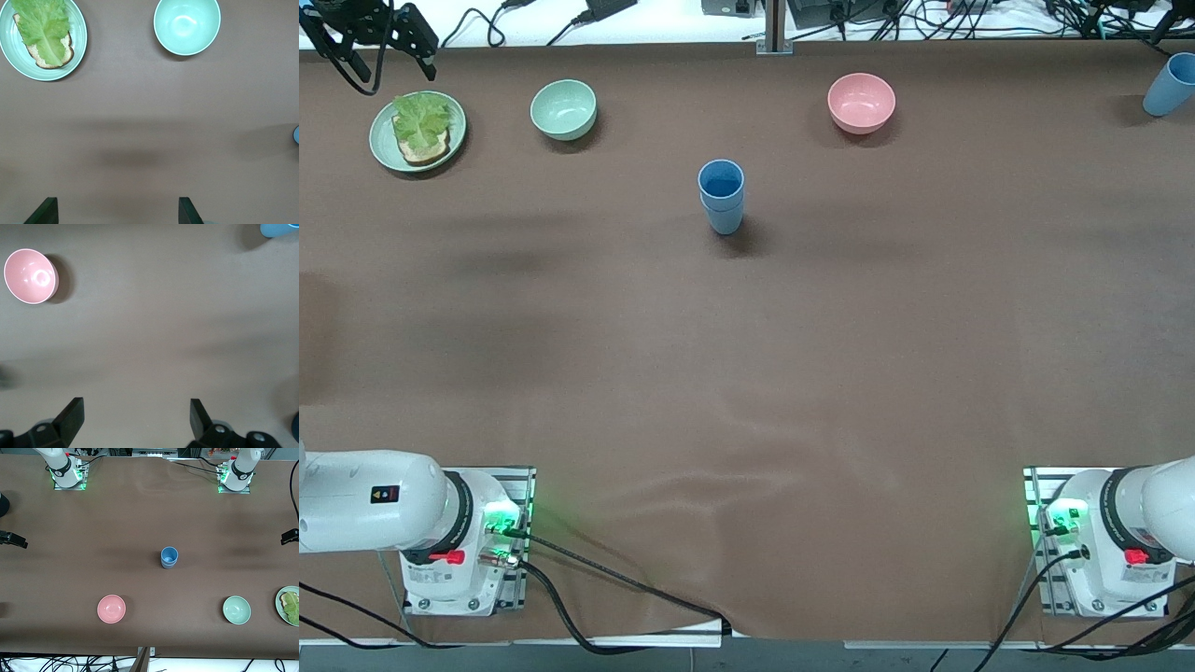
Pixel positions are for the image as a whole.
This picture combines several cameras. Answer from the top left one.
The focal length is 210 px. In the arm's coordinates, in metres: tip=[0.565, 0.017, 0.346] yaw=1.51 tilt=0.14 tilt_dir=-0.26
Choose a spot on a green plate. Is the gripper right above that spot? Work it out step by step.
Green plate: pixel (76, 21)
Going straight down, the gripper lands at: (131, 117)
Gap right in the picture ≈ -0.120 m
Gap up in the picture ≈ 0.222 m
Picture right, in the arm's axes = (cos(yaw), sin(yaw)) = (cos(1.51), sin(1.51)) = (0.061, 0.998)
Picture up, in the arm's axes = (-sin(yaw), cos(yaw)) = (-0.998, 0.061)
Move = gap right × picture right + gap up × picture up = -0.120 × (0.061, 0.998) + 0.222 × (-0.998, 0.061) = (-0.229, -0.106) m
Goal = tip + move = (0.565, 0.017) + (-0.229, -0.106) = (0.336, -0.089) m
Length of the move = √((-0.229)² + (-0.106)²) = 0.252 m
Lined up (within 0.02 m)? 0.252 ≥ 0.02, so no
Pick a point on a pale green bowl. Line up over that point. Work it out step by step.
Pale green bowl: pixel (187, 23)
Going straight down, the gripper lands at: (131, 117)
Gap right in the picture ≈ 0.126 m
Gap up in the picture ≈ 0.211 m
Picture right, in the arm's axes = (cos(yaw), sin(yaw)) = (cos(1.51), sin(1.51)) = (0.061, 0.998)
Picture up, in the arm's axes = (-sin(yaw), cos(yaw)) = (-0.998, 0.061)
Move = gap right × picture right + gap up × picture up = 0.126 × (0.061, 0.998) + 0.211 × (-0.998, 0.061) = (-0.203, 0.139) m
Goal = tip + move = (0.565, 0.017) + (-0.203, 0.139) = (0.362, 0.156) m
Length of the move = √((-0.203)² + 0.139²) = 0.246 m
Lined up already (within 0.02 m)? 0.246 ≥ 0.02, so no
